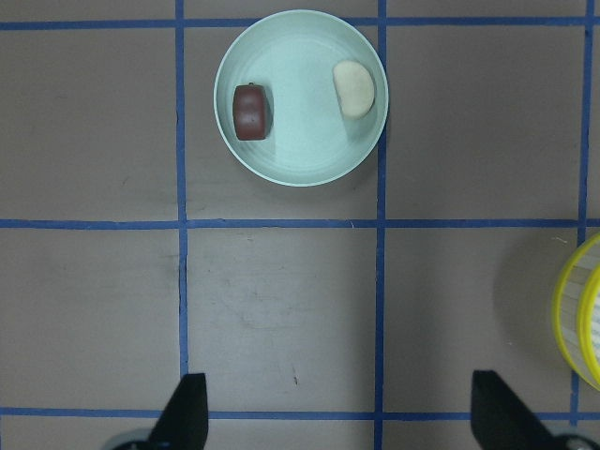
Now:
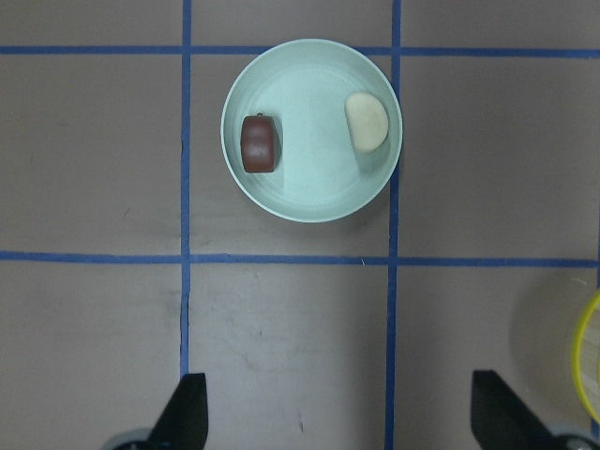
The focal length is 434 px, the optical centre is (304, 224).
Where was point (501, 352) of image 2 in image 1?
[484, 309]
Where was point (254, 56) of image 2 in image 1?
[244, 28]
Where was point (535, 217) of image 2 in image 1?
[517, 179]
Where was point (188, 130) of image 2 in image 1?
[183, 100]
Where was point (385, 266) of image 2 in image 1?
[374, 229]
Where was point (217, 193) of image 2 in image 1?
[211, 161]
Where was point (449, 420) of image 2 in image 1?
[436, 374]
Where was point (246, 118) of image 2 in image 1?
[237, 88]
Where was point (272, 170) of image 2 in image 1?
[263, 137]
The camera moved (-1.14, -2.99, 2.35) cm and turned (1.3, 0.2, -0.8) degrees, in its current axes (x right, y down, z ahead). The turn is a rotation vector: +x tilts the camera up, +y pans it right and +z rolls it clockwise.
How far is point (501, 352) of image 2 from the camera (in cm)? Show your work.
Match in image 1: (484, 309)
Lens distortion: small
With the camera's turn undone = (484, 309) rotated by (-1.3, -0.2, 0.8) degrees = (482, 322)
Parallax in y = 322 − 352 = -30 px
Pixels from centre = 322 − 224 = 98 px
Depth = (focal length × move down − pixels from centre × move ahead) ÷ parallax = (434 × (-2.99) − 98 × 2.35) ÷ (-30) = (-1297.66 − 230.3) ÷ (-30) = -1527.96 ÷ (-30) = 50.9 cm
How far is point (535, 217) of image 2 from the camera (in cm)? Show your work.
Match in image 1: (517, 179)
Lens distortion: small
With the camera's turn undone = (517, 179) rotated by (-1.3, -0.2, 0.8) degrees = (515, 192)
Parallax in y = 192 − 217 = -25 px
Pixels from centre = 192 − 224 = -32 px
Depth = (focal length × move down − pixels from centre × move ahead) ÷ parallax = (434 × (-2.99) − (-32) × 2.35) ÷ (-25) = (-1297.66 − (-75.2)) ÷ (-25) = -1222.46 ÷ (-25) = 48.9 cm
